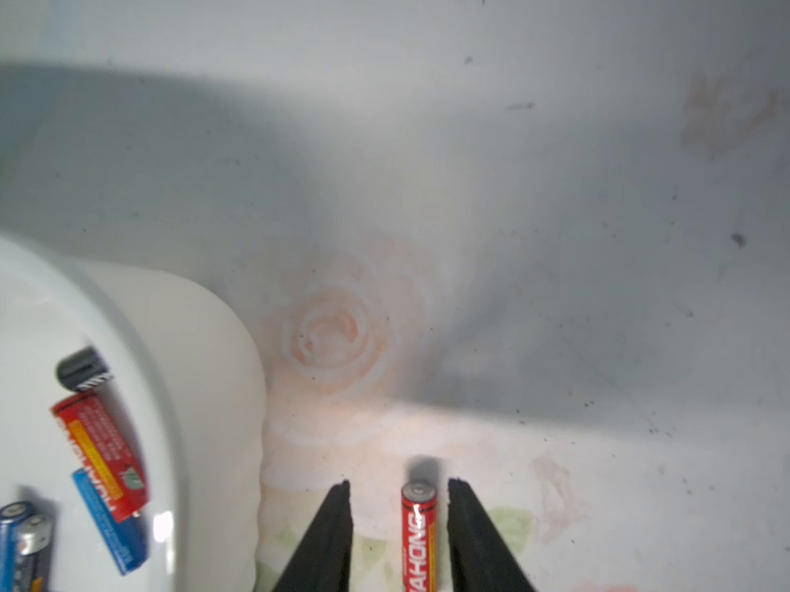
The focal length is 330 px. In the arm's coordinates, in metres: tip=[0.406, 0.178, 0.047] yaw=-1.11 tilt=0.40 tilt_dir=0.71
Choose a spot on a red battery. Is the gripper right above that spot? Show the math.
Red battery: pixel (417, 533)
Where the gripper would land: (398, 437)
Error right in the image ~ 0.008 m
Error up in the image ~ -0.027 m
Image right, in the arm's axes = (cos(yaw), sin(yaw)) = (cos(-1.11), sin(-1.11)) = (0.445, -0.896)
Image up, in the arm's axes = (-sin(yaw), cos(yaw)) = (0.896, 0.445)
Move = error right * image right + error up * image up = 0.008 * (0.445, -0.896) + (-0.027) * (0.896, 0.445) = (-0.021, -0.019) m
Goal = tip + move = (0.406, 0.178) + (-0.021, -0.019) = (0.385, 0.159) m
Length of the move = sqrt((-0.021)**2 + (-0.019)**2) = 0.028 m
Lined up (within 0.02 m)? 0.028 >= 0.02, so no
